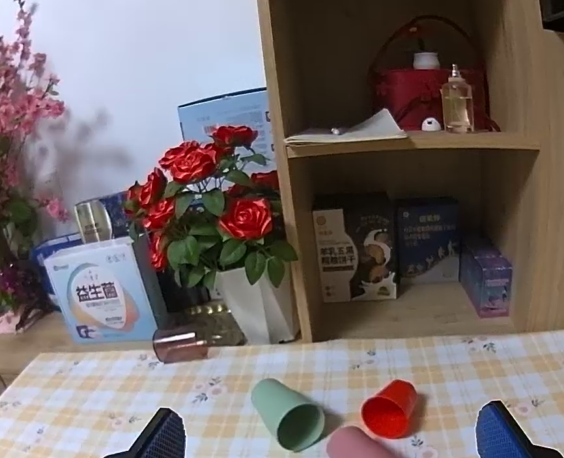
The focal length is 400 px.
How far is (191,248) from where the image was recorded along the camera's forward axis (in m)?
0.603

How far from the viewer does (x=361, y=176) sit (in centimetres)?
95.1

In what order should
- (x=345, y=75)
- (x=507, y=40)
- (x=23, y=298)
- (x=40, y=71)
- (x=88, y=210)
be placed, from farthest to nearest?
1. (x=23, y=298)
2. (x=40, y=71)
3. (x=88, y=210)
4. (x=345, y=75)
5. (x=507, y=40)

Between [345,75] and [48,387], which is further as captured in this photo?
[345,75]

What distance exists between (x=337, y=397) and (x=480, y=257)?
0.431 meters

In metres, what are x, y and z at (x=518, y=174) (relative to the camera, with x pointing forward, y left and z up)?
(0.641, -0.423, 0.116)

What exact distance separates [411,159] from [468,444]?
2.202 feet

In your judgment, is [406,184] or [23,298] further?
[23,298]

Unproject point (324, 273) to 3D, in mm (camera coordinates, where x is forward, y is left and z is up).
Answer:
(884, -93, -98)

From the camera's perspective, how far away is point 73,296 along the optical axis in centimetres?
86.8

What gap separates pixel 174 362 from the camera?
2.355ft

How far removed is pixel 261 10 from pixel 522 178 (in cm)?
52.2

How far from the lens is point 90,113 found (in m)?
1.044

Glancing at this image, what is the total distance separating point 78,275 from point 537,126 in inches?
38.09

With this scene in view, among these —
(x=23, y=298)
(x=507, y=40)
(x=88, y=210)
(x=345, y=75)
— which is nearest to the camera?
(x=507, y=40)

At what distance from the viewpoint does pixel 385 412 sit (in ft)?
1.573

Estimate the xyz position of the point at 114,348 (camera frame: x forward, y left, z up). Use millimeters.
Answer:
(858, 400, -262)

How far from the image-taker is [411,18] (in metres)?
0.791

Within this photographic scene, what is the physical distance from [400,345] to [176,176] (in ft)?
1.525

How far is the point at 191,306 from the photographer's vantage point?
3.274 feet

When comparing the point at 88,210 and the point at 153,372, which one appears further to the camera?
the point at 88,210

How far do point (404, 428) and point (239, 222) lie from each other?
0.373m

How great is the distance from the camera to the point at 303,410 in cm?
49.0
